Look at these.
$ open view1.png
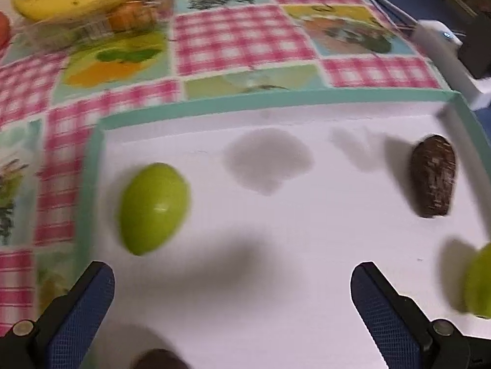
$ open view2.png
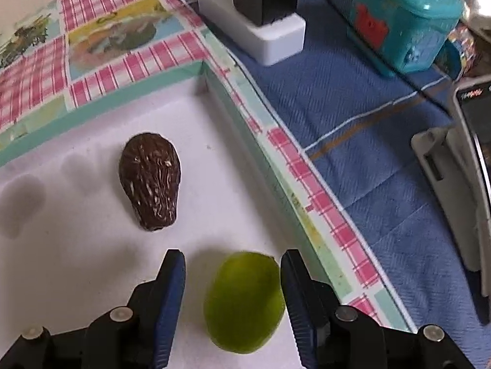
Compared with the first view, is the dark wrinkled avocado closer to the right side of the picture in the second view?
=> no
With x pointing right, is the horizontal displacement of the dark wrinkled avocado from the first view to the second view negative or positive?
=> negative
